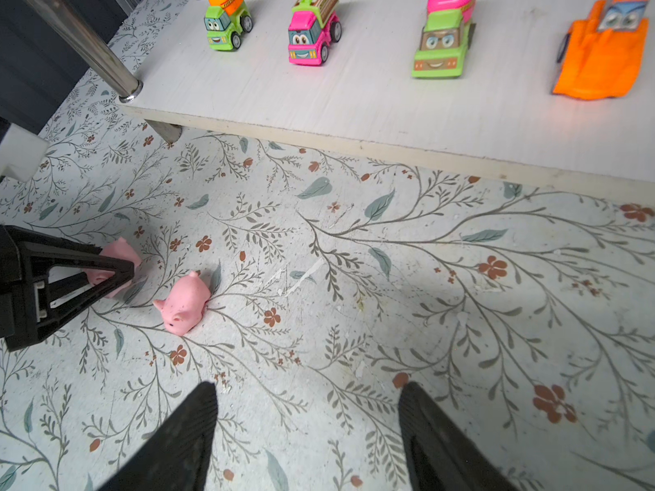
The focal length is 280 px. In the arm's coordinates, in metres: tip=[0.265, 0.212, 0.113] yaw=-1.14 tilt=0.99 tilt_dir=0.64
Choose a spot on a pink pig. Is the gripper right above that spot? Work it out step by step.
Pink pig: at (181, 307)
Spot straight below the gripper: (352, 395)
Offset right in the picture ~ -0.129 m
Offset up in the picture ~ 0.059 m
Picture right, in the arm's axes = (cos(yaw), sin(yaw)) = (cos(-1.14), sin(-1.14)) = (0.418, -0.909)
Picture up, in the arm's axes = (-sin(yaw), cos(yaw)) = (0.909, 0.418)
Move = offset right * picture right + offset up * picture up = -0.129 * (0.418, -0.909) + 0.059 * (0.909, 0.418) = (0.000, 0.142) m
Goal = tip + move = (0.265, 0.212) + (0.000, 0.142) = (0.265, 0.354) m
Distance to move = sqrt(0.000**2 + 0.142**2) = 0.142 m
Lined up (within 0.02 m)? 0.142 >= 0.02, so no
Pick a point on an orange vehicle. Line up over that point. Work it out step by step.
Orange vehicle: at (602, 48)
Spot straight below the gripper: (352, 395)
Offset right in the picture ~ 0.142 m
Offset up in the picture ~ 0.133 m
Picture right, in the arm's axes = (cos(yaw), sin(yaw)) = (cos(-1.14), sin(-1.14)) = (0.418, -0.909)
Picture up, in the arm's axes = (-sin(yaw), cos(yaw)) = (0.909, 0.418)
Move = offset right * picture right + offset up * picture up = 0.142 * (0.418, -0.909) + 0.133 * (0.909, 0.418) = (0.180, -0.073) m
Goal = tip + move = (0.265, 0.212) + (0.180, -0.073) = (0.445, 0.139) m
Distance to move = sqrt(0.180**2 + (-0.073)**2) = 0.194 m
Lined up before the move (within 0.02 m)? 0.194 >= 0.02, so no
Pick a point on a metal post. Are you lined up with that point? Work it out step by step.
Metal post: at (73, 33)
Spot straight below the gripper: (352, 395)
Offset right in the picture ~ -0.205 m
Offset up in the picture ~ 0.268 m
Picture right, in the arm's axes = (cos(yaw), sin(yaw)) = (cos(-1.14), sin(-1.14)) = (0.418, -0.909)
Picture up, in the arm's axes = (-sin(yaw), cos(yaw)) = (0.909, 0.418)
Move = offset right * picture right + offset up * picture up = -0.205 * (0.418, -0.909) + 0.268 * (0.909, 0.418) = (0.158, 0.298) m
Goal = tip + move = (0.265, 0.212) + (0.158, 0.298) = (0.423, 0.510) m
Distance to move = sqrt(0.158**2 + 0.298**2) = 0.337 m
Lined up (within 0.02 m)? 0.337 >= 0.02, so no
